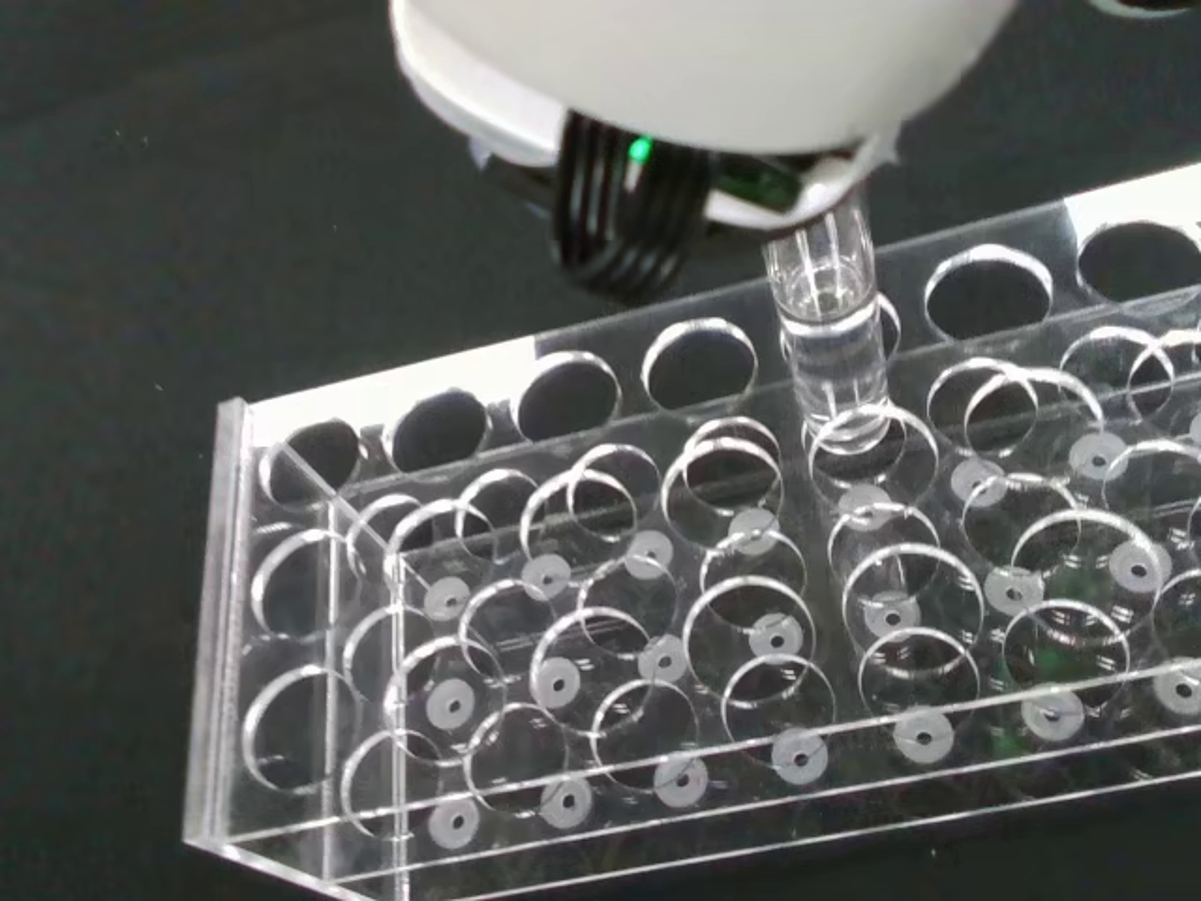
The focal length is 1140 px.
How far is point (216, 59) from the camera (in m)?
0.390
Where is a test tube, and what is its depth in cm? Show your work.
Position in the image: (819, 267)
Edge pixels: (782, 337), (880, 317)
Span in pixels = √((880 − 782)² + (337 − 317)²) = 100 px
Real span ≈ 1.6 cm
Distance from the camera = focal length × real span / span in pixels = 1140 × 1.6 / 100 = 18.2 cm
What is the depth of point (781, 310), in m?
0.184
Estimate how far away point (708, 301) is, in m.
0.202
